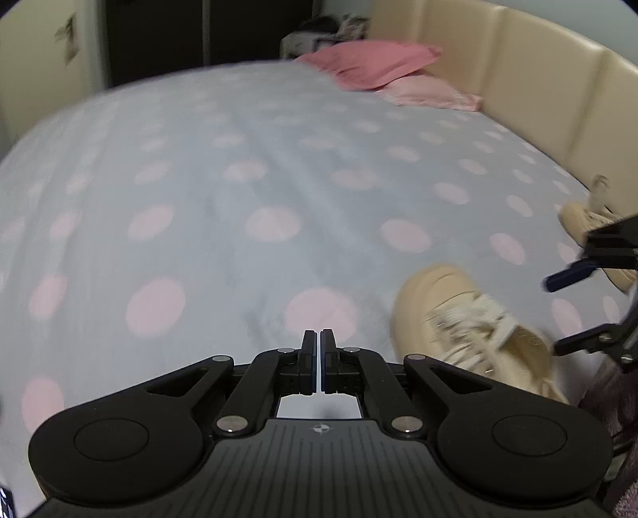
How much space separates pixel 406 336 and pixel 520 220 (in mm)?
409

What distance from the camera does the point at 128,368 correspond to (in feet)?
0.789

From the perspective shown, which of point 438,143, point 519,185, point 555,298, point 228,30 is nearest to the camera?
point 555,298

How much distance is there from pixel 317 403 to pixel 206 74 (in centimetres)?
138.0

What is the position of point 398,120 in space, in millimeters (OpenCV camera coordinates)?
(226, -417, 763)

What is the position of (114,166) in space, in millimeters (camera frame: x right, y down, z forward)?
(-434, -207, 490)

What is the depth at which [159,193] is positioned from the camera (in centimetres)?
43.1

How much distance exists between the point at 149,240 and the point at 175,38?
2214 millimetres

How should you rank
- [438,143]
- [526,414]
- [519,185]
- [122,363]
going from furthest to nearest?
[438,143] > [519,185] > [122,363] > [526,414]

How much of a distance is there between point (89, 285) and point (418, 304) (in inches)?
15.55

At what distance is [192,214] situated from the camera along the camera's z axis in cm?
40.0

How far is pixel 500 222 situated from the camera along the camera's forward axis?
0.471 meters

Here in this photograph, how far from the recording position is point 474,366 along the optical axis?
0.677ft

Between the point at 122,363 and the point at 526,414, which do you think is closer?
the point at 526,414

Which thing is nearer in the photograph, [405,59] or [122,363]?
[122,363]

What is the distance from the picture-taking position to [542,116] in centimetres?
76.4

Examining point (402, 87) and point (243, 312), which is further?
point (402, 87)

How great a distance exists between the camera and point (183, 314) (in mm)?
292

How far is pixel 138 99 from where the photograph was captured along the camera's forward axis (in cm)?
82.9

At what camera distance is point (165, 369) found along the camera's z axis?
0.248 m

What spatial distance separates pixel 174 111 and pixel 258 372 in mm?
894

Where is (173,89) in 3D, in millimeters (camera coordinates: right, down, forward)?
(-571, -686, 904)

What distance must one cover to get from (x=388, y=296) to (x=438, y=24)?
1.423m
